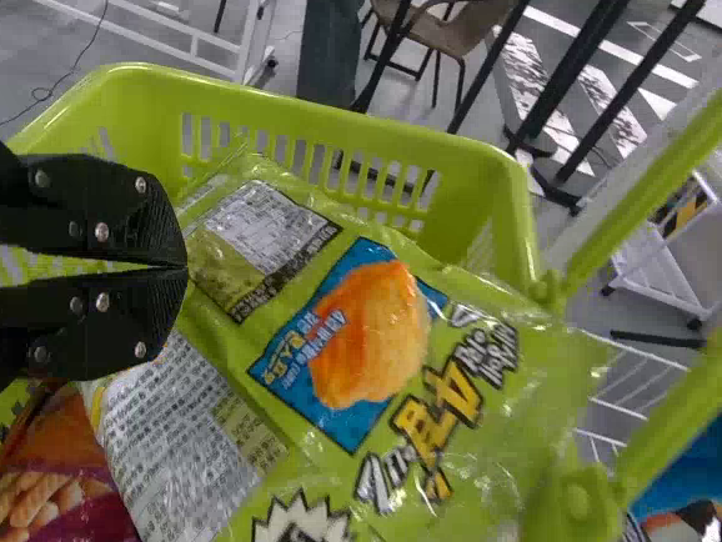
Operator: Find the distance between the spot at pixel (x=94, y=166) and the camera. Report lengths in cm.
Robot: 12.5cm.
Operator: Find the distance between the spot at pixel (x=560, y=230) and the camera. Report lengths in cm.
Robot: 210.3cm.
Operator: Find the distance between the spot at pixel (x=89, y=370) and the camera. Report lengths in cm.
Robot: 12.4cm.
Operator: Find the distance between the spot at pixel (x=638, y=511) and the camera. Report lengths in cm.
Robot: 33.1cm.
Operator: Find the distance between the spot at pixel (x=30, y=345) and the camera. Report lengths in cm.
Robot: 11.0cm.
